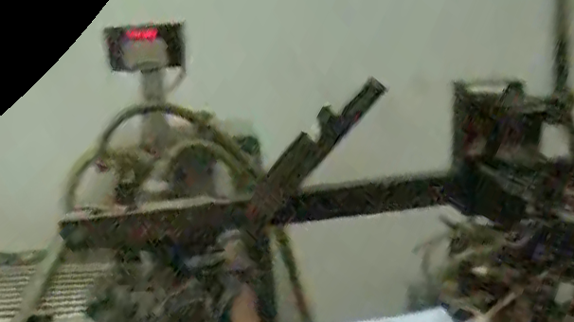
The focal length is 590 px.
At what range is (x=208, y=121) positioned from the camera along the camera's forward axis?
45.97 inches

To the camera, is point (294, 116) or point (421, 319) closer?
point (421, 319)

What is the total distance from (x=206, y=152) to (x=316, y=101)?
0.226 meters

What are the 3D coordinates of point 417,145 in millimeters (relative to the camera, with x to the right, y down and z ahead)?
(217, -26, 985)

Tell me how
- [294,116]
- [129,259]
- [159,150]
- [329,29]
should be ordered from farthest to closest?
[294,116] → [159,150] → [329,29] → [129,259]

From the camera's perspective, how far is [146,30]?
100.8cm

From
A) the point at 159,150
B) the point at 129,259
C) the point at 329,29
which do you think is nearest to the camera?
the point at 129,259

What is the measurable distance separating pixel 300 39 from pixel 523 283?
0.565m

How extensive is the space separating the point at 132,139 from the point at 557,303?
2.314ft

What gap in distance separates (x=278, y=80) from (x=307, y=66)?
16.1cm

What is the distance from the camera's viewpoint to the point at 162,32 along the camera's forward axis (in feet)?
3.310

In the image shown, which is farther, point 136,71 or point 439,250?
point 136,71

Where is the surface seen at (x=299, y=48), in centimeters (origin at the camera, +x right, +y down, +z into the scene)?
(2.4, -21.1, 110.9)

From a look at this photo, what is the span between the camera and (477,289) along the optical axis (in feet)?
2.701

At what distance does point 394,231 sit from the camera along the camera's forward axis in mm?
919

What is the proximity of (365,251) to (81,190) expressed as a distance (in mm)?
500

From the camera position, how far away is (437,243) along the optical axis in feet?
2.909

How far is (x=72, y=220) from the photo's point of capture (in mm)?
835

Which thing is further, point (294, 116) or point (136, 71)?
point (294, 116)

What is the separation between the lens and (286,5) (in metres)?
1.068

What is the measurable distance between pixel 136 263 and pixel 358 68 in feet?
1.471

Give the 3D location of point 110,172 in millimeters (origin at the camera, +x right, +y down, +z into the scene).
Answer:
(-297, 20, 991)

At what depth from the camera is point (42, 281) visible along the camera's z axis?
3.121 ft
